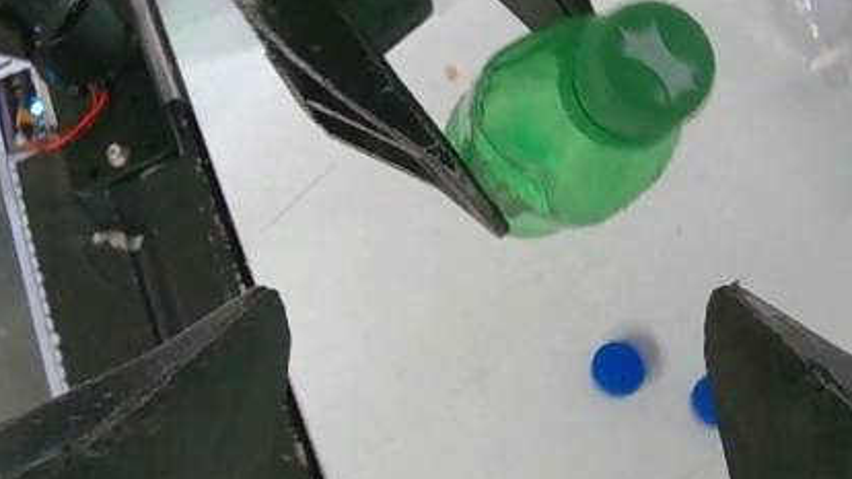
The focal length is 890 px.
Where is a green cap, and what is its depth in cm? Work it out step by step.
Location: (645, 56)
Edge pixels: (645, 1), (645, 140)
Span in the image = 140 - 1 = 139 px
True span ≈ 3.1 cm
Distance = focal length × true span / span in the image = 890 × 3.1 / 139 = 19.8 cm
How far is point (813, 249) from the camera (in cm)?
51.3
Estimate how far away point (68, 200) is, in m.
0.573
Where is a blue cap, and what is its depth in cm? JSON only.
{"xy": [620, 366], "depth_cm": 49.4}
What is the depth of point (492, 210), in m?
0.286
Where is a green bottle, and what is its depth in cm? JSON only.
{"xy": [571, 114], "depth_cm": 21.1}
